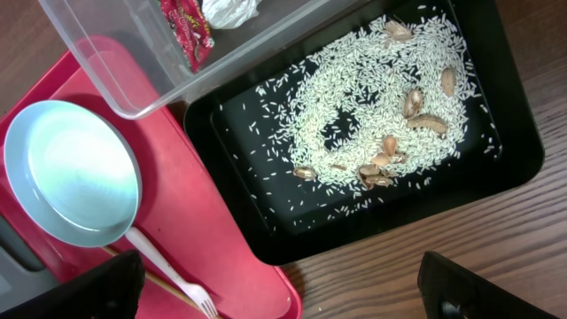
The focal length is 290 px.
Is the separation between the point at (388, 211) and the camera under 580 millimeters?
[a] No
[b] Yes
b
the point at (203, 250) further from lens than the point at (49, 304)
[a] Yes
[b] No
a
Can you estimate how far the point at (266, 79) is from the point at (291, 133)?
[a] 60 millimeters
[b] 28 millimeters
a
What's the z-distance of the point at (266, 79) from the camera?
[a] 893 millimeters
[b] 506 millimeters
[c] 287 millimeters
c
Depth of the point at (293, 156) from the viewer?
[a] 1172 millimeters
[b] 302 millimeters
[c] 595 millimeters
b
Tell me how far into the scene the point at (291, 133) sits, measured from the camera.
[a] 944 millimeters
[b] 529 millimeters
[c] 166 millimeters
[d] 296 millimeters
d
